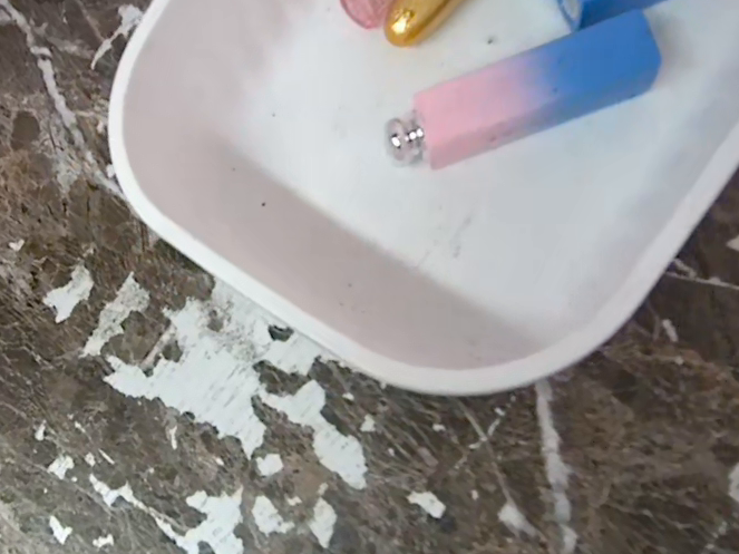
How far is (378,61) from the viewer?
0.30 meters

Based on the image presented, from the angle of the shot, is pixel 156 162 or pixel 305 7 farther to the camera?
pixel 305 7

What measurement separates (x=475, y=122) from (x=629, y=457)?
0.358 ft

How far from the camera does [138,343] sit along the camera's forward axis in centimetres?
28.5

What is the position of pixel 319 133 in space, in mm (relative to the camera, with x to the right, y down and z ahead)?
(-22, -50, 299)

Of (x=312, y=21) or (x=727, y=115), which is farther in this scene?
(x=312, y=21)

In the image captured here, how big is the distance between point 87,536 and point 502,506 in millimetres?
147

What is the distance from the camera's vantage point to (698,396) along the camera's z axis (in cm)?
26.6

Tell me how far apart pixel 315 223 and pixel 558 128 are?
8.4cm

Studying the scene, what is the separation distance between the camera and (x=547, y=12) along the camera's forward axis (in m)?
0.30

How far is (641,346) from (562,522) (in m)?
0.06

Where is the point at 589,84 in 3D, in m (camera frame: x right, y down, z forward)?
(0.062, -0.054, 0.273)

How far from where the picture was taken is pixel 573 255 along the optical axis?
0.28m

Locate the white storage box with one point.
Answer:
[438, 343]

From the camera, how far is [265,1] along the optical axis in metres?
0.29

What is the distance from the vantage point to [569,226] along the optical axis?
11.06 inches

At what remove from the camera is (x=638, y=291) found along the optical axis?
20.8cm

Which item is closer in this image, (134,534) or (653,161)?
(134,534)
